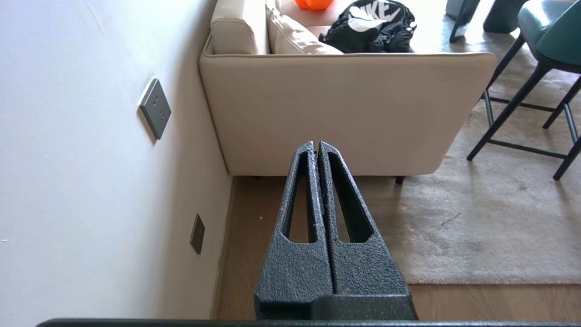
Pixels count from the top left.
The front-to-back separation from the spot at pixel [96, 59] back to the spot at pixel [476, 238] is 776 mm.
Looking through the camera, the spot at pixel [115, 42] is about 432 mm away.
From the spot at pixel [115, 42] to the spot at pixel [476, 238] it is 1322 mm.
Of the spot at pixel [195, 307] and the spot at pixel [179, 285], the more remote from the camera is the spot at pixel [195, 307].
In the depth comparison of the spot at pixel [441, 294] and the spot at pixel [327, 20], the closer one is the spot at pixel [441, 294].
A straight line from the spot at pixel [96, 59] to the spot at pixel [327, 20] would be 1301 mm long.
